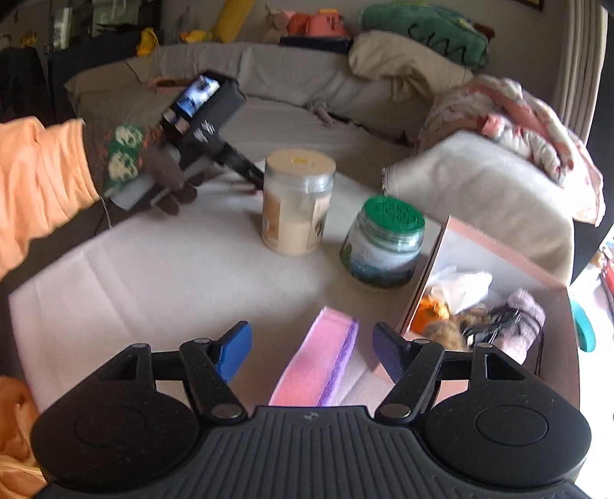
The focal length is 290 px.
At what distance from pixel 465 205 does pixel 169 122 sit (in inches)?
15.70

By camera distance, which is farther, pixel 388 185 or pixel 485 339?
pixel 388 185

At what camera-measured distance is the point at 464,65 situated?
0.667 meters

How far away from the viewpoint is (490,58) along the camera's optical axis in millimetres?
718

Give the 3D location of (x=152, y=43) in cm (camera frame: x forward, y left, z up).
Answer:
(142.3, 118.3, 161.0)

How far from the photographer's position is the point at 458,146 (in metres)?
0.353

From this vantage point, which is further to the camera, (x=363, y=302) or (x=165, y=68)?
(x=165, y=68)

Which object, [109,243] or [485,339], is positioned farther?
[109,243]

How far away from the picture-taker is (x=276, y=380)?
0.213m

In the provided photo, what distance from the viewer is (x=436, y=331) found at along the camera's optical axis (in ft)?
0.653

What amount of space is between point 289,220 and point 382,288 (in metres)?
0.121

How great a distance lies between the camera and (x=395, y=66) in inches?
29.72

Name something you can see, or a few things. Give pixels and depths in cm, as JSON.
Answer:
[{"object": "orange plush", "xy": [432, 313], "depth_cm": 23.7}, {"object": "green-lidded jar", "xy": [386, 240], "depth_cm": 25.5}, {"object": "white cloth", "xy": [466, 282], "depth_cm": 25.9}, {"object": "pink box", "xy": [487, 253], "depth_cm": 30.1}, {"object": "cream lid", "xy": [299, 162], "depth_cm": 27.5}]

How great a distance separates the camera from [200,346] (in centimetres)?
8.8

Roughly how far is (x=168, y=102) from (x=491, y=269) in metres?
1.325

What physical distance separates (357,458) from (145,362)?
6.5cm

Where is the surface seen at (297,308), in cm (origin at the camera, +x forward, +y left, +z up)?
(26.8, 1.3, -4.6)

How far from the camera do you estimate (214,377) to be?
69mm
